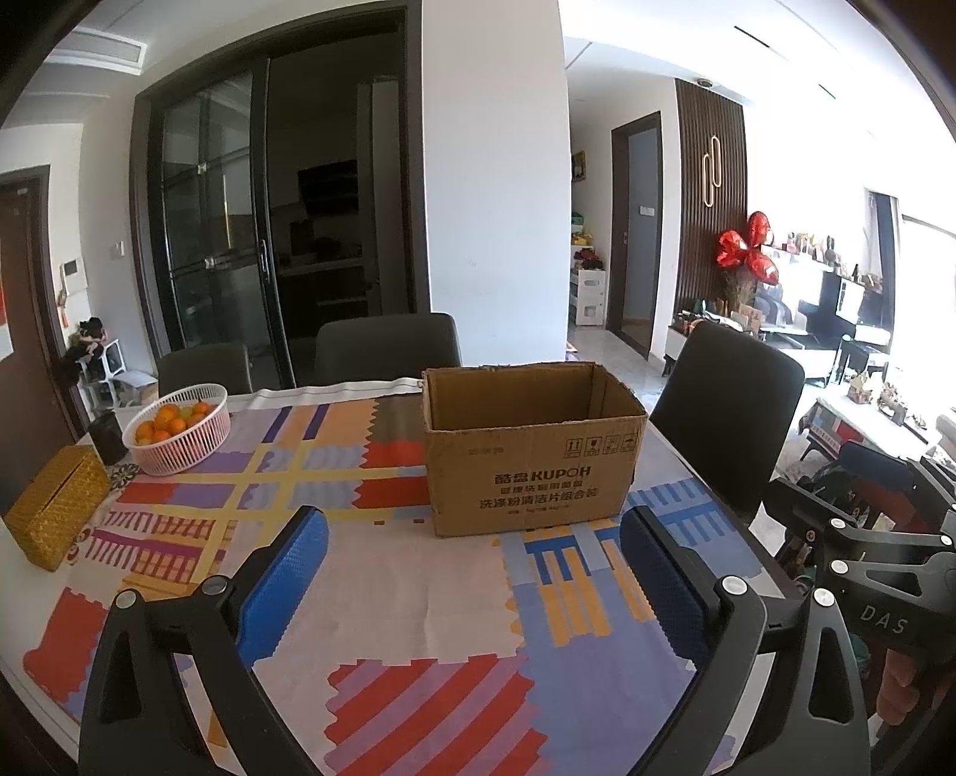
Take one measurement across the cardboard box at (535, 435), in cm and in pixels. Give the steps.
Actual span ≈ 20.3 cm
Edge pixels: (532, 364), (541, 526)
Apparent span = √((541 − 532)² + (526 − 364)²) = 162 px
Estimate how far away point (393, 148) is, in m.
1.253
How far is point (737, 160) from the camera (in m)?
1.722
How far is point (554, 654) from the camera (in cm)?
27.2
